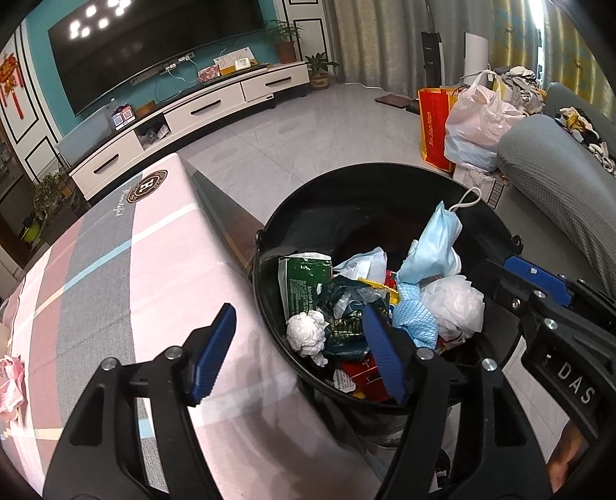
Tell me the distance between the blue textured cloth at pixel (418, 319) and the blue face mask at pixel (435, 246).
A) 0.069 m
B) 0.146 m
A
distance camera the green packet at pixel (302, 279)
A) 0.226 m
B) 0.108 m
A
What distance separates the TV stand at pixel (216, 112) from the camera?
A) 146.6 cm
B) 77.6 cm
A
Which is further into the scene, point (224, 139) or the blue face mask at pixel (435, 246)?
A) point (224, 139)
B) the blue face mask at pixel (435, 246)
A
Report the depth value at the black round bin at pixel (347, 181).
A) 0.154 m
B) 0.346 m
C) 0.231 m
C
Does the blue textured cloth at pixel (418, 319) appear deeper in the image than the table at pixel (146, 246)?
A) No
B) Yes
A
